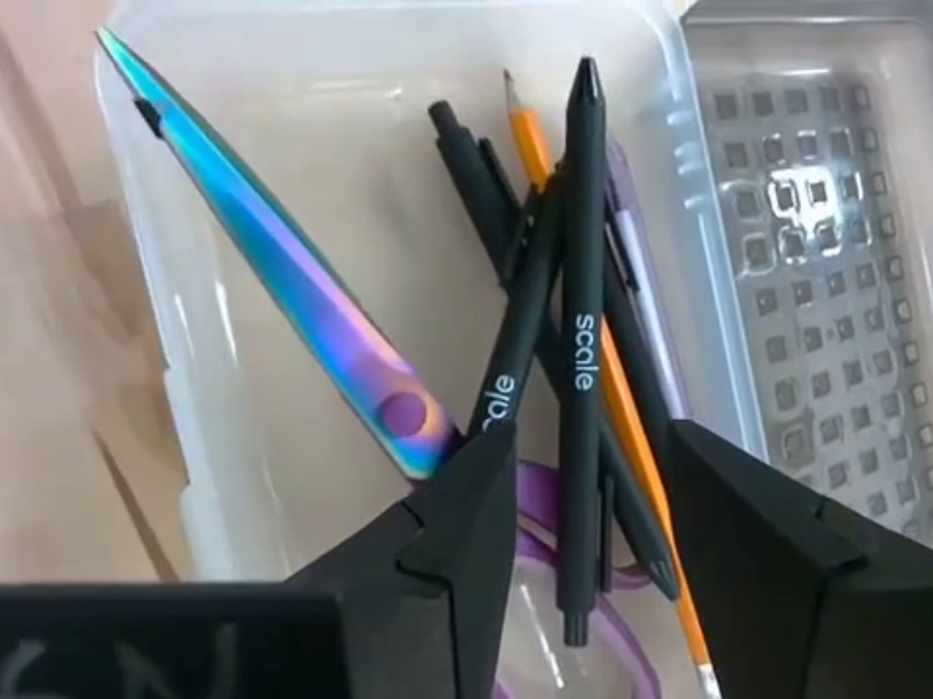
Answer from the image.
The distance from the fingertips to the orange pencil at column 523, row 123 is 10.7 centimeters.
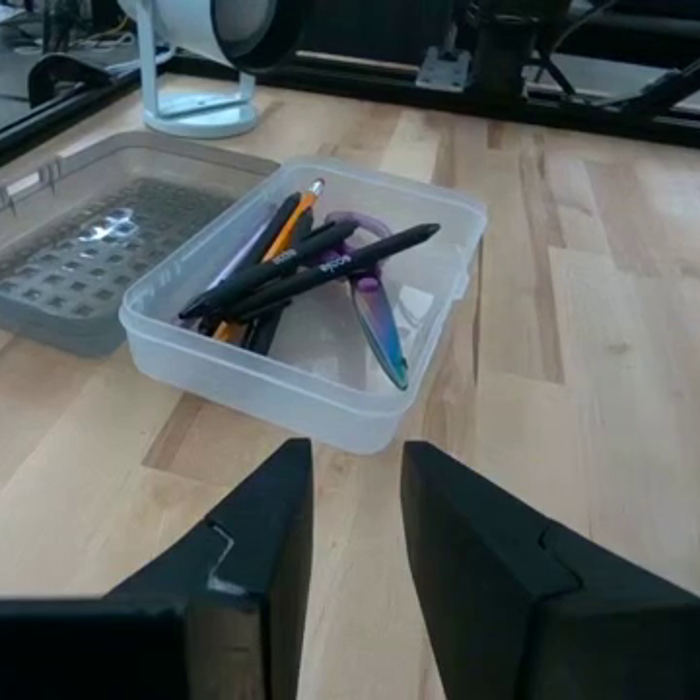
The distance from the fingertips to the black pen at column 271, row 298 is 20.1 centimeters.
